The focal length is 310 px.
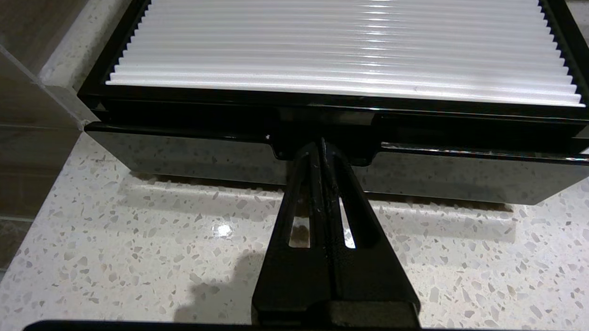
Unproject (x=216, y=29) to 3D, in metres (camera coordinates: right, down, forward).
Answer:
(-0.037, -0.065, 0.148)

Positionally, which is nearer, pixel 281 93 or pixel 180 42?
pixel 281 93

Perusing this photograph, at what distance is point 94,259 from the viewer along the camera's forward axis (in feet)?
0.534

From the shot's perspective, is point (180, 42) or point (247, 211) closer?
point (180, 42)

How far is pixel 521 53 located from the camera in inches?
5.17

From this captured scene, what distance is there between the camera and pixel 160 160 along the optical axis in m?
0.157

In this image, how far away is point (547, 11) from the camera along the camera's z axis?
144 mm

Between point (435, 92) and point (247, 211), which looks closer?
point (435, 92)

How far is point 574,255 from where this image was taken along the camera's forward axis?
155mm

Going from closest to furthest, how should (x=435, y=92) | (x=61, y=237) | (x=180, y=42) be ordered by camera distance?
(x=435, y=92) < (x=180, y=42) < (x=61, y=237)

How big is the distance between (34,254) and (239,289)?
0.115m

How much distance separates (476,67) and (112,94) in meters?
0.153

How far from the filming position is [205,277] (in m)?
0.156

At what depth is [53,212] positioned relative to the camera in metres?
0.178

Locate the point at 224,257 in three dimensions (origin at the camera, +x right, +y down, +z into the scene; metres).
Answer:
(-0.037, 0.048, 0.160)

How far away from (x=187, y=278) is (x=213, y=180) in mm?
56

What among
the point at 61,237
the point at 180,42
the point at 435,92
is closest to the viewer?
the point at 435,92

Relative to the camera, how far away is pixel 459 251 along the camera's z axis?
156 mm

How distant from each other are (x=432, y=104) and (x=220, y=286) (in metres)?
0.128

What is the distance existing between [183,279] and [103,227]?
58 millimetres

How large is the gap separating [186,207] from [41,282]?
8.1 centimetres

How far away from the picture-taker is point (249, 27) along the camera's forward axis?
147 millimetres

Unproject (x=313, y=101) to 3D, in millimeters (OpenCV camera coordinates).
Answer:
(8, -25, 122)
